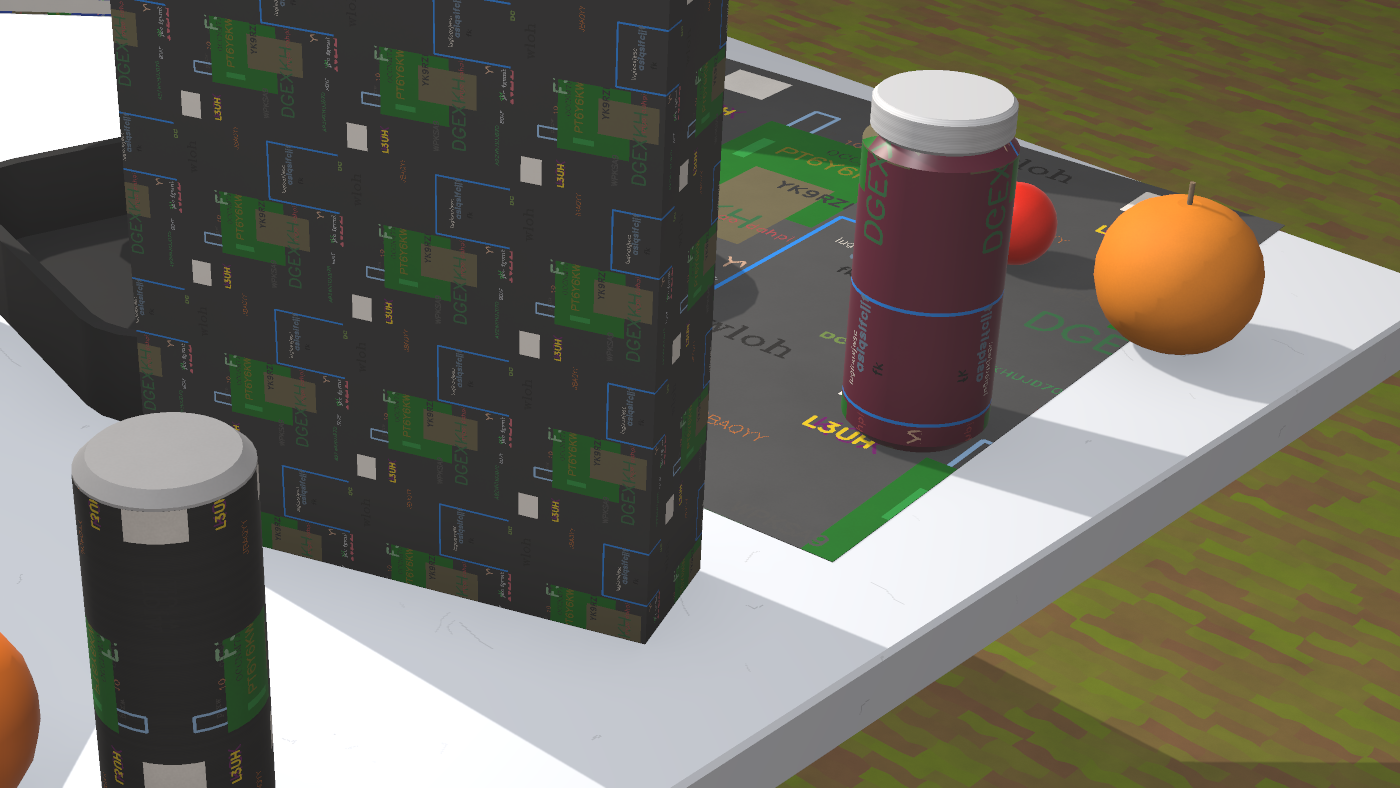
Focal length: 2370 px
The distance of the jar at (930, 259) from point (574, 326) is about 18.9 centimeters.
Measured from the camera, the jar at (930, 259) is 92.8 centimeters away.
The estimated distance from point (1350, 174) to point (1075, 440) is 199.8 centimeters.
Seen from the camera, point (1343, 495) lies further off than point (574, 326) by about 139.1 centimeters.
